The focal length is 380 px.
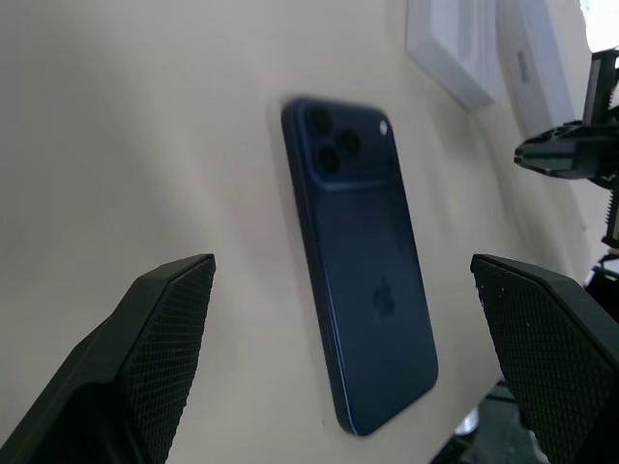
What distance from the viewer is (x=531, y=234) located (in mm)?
365

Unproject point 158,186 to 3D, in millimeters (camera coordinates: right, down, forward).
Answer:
(-56, -18, 141)

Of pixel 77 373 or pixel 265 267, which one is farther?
pixel 265 267

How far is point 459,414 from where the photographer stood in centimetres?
25.1

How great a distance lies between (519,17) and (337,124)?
32.0cm

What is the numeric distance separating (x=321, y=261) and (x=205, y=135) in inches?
2.98

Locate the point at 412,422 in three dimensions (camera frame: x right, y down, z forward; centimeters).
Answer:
(6.0, 11.0, 21.9)

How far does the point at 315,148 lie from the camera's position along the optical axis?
0.603 feet

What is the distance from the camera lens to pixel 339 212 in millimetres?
191

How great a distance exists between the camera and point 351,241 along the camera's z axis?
0.635 feet

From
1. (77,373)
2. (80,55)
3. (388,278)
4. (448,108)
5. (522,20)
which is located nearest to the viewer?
(77,373)

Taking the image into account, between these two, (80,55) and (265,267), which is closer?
(80,55)

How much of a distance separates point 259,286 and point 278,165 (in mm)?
57

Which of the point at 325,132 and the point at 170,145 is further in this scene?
the point at 325,132

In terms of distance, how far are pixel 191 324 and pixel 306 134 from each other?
0.120 meters

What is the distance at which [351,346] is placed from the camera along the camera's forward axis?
0.601 ft

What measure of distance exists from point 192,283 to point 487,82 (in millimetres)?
323

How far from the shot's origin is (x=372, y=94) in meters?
0.236

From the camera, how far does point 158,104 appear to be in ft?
0.474

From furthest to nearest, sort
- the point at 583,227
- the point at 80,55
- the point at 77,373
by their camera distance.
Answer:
1. the point at 583,227
2. the point at 80,55
3. the point at 77,373

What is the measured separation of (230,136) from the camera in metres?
0.162

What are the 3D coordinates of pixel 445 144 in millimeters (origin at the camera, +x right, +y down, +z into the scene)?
(103, -68, 285)

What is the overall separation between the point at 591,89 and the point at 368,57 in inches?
5.73
